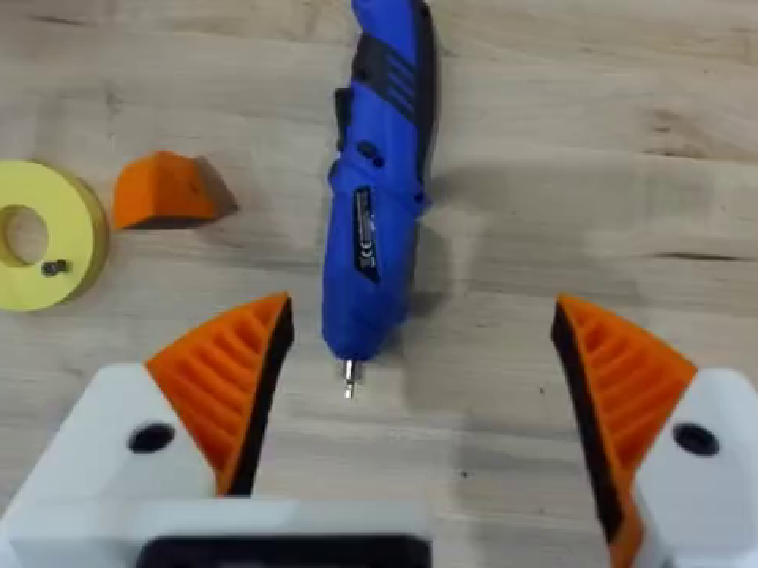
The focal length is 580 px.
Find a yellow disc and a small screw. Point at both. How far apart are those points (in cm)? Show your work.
Yellow disc: pixel (7, 186), depth ≈ 33.7 cm
Small screw: pixel (51, 267), depth ≈ 33.2 cm
Gap in the image plane ≈ 5.6 cm
Depth gap = 33.7 - 33.2 = 0.5 cm
Straight-line distance = √(gap in the image plane² + depth gap²) = √(5.6² + 0.5²) = 5.6 cm
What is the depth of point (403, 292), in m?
0.327
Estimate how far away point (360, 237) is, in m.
0.312
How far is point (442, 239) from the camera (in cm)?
35.6
